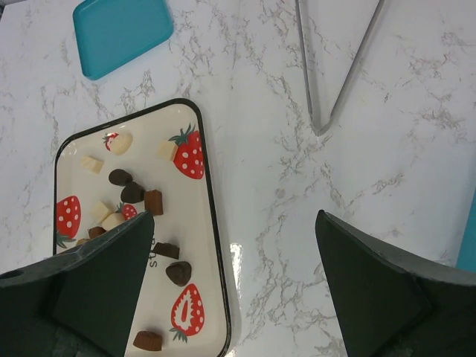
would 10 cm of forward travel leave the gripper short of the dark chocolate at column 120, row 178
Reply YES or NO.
YES
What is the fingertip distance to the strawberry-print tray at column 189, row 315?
263 mm
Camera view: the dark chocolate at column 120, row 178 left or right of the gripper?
Left
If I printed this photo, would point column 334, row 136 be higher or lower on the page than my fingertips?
Higher
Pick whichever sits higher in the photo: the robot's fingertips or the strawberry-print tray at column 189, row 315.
The robot's fingertips
